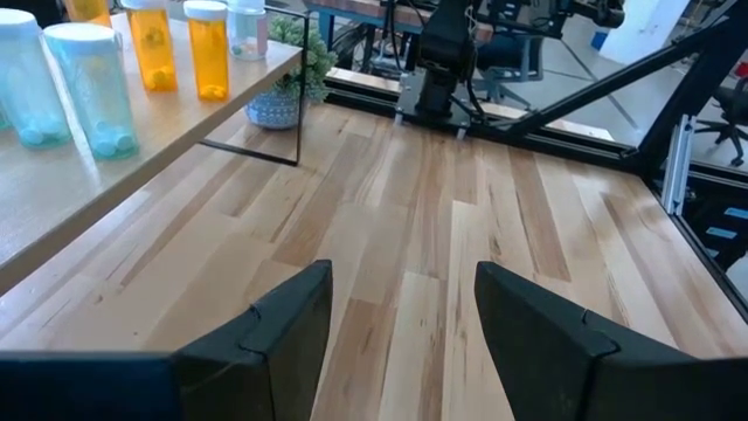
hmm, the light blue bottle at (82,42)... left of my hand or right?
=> left
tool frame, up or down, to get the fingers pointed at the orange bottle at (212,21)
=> Shift up.
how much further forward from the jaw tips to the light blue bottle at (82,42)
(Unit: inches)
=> About 3.5 in along the axis.
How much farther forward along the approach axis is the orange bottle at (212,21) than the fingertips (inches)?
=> About 6.9 in along the axis.
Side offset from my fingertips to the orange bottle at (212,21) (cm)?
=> 11.8 cm to the left, approximately.
